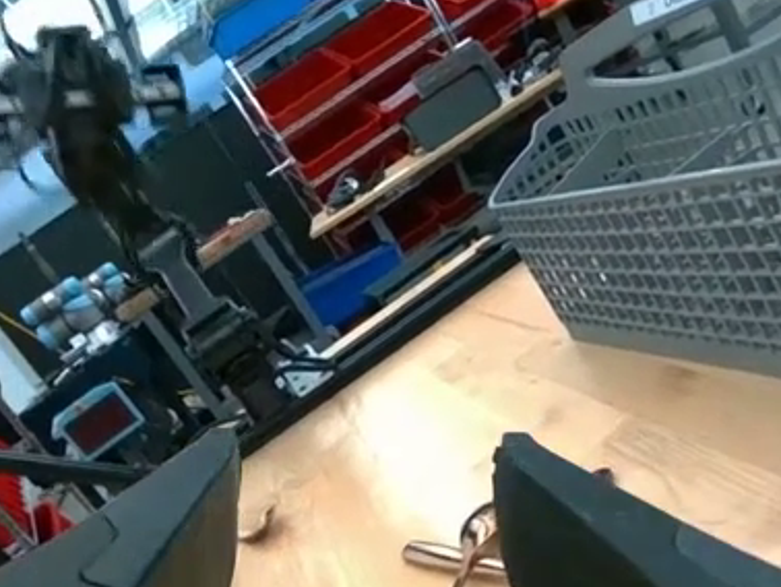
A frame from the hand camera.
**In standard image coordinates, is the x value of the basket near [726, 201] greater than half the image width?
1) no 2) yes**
2

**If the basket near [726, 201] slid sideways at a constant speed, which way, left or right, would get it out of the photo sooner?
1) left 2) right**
2

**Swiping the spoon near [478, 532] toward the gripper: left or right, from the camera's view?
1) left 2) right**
1

